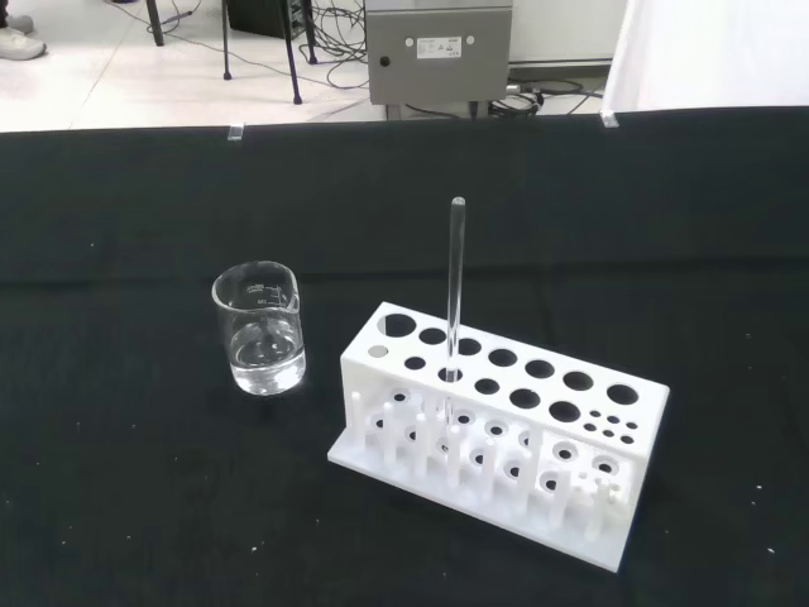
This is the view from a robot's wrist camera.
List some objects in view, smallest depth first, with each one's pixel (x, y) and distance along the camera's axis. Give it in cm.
glass stirring rod: [458, 205], 44.3 cm
white test tube rack: [551, 449], 56.1 cm
glass beaker: [257, 302], 67.4 cm
gray metal box: [421, 51], 240.6 cm
white shoe: [14, 46], 302.5 cm
white shoe: [24, 24], 318.7 cm

